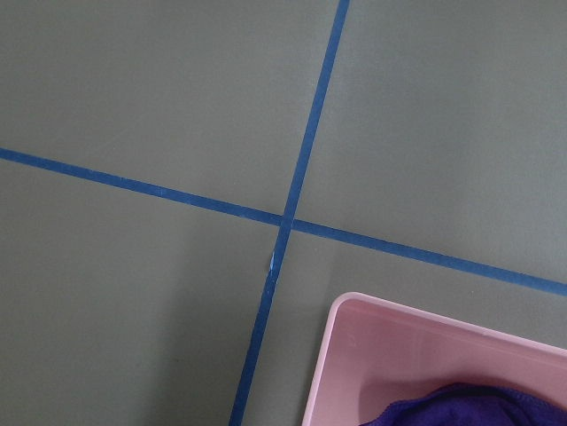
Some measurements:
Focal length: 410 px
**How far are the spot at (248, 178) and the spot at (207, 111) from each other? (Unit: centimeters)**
7.9 centimeters.

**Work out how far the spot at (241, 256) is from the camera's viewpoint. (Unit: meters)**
0.370 meters.

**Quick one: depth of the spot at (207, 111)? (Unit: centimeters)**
39.7 centimeters.

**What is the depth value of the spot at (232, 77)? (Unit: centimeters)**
40.2 centimeters.

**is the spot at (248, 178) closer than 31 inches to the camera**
Yes.

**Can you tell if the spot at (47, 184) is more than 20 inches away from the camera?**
No.

